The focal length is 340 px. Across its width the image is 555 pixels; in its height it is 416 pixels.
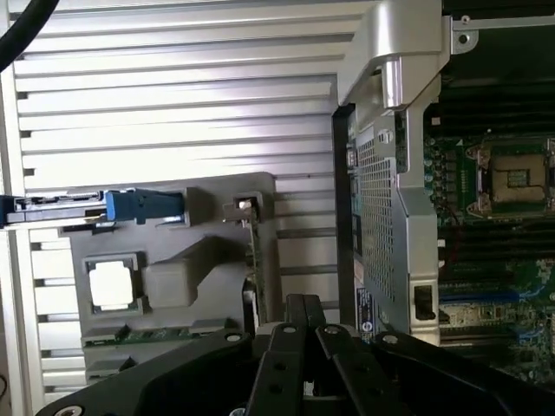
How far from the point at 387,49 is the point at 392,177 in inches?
2.83

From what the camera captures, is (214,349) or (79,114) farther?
(79,114)

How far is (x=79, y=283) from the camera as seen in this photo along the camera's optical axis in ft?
1.179

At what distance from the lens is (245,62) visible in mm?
352

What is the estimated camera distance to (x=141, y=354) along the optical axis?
360mm

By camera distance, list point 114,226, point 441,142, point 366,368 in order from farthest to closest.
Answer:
point 114,226 → point 441,142 → point 366,368

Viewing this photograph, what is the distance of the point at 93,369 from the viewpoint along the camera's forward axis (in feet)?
1.127

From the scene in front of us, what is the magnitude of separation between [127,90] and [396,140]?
0.289m

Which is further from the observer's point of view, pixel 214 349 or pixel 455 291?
pixel 455 291

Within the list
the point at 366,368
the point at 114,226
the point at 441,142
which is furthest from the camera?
the point at 114,226

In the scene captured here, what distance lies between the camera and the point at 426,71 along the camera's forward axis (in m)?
0.186

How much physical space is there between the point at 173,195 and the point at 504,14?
0.267 metres

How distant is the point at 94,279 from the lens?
13.52 inches

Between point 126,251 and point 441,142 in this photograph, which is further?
point 126,251

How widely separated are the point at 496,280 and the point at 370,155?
0.202m

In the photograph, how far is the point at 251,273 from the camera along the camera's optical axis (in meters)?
0.291

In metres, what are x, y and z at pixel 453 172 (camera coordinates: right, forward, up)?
(0.170, 0.328, 0.039)

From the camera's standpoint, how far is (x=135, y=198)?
21.6cm

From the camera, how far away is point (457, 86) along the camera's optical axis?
0.326m

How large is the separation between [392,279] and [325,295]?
0.501 ft

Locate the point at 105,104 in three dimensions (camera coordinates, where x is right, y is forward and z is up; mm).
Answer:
(-181, 358, 114)

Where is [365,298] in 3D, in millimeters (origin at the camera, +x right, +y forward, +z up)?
(90, 346, -88)

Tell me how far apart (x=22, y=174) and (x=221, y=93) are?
231 mm
